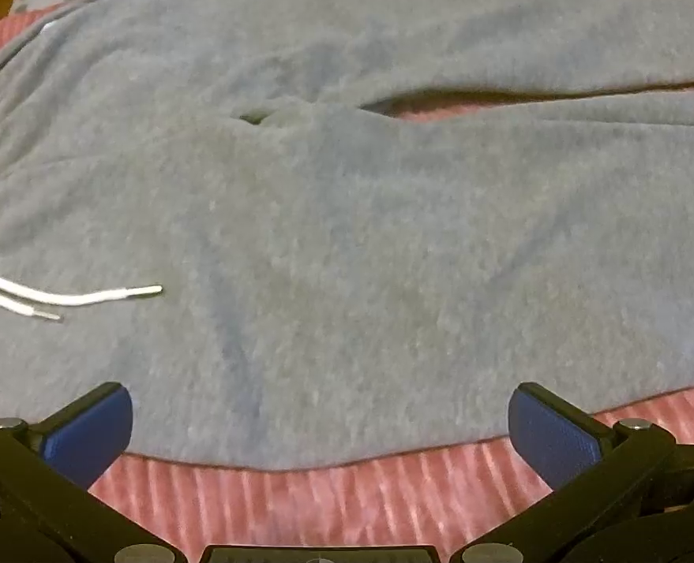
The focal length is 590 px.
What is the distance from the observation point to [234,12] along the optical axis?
494 millimetres

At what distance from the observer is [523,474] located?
29.6cm

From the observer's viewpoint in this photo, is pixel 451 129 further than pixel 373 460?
Yes

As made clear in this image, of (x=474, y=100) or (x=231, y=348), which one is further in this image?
(x=474, y=100)

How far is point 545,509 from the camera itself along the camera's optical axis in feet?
0.235

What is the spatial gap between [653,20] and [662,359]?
337 mm

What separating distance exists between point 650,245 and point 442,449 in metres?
0.192

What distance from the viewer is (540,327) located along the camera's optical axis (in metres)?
0.330

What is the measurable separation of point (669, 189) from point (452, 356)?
20.8 cm

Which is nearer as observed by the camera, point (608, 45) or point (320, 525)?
point (320, 525)

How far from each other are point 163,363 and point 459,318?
0.566 ft

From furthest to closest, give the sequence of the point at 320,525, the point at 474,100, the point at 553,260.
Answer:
1. the point at 474,100
2. the point at 553,260
3. the point at 320,525

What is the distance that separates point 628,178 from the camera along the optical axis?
38.1 centimetres

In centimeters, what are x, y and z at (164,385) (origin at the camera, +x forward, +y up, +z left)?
(32.6, -6.0, 10.4)

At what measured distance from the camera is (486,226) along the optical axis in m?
0.365

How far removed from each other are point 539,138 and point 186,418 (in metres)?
0.295

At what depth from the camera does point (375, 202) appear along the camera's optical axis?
1.216 ft

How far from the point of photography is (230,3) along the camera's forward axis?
0.500 metres

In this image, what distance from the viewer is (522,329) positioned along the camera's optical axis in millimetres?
331

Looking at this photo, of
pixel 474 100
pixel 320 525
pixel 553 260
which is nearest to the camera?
pixel 320 525

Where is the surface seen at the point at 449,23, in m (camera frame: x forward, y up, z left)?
(0.450, 0.211, -0.086)

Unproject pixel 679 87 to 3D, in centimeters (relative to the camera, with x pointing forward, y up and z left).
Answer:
(42.8, 16.0, -28.5)

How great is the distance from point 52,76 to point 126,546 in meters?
0.490
